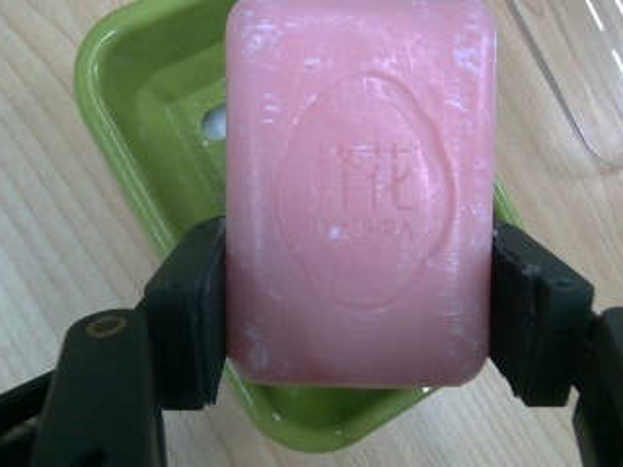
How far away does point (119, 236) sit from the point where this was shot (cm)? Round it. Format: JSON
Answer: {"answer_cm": 14}
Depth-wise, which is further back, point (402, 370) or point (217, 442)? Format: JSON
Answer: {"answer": "point (217, 442)"}
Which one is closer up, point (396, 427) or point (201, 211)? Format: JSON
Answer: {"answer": "point (201, 211)"}
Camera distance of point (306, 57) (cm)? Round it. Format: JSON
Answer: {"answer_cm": 7}
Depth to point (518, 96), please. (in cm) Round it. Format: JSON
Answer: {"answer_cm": 16}
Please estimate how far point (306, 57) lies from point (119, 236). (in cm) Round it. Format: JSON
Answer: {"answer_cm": 10}
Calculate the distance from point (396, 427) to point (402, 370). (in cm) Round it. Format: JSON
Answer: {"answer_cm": 9}
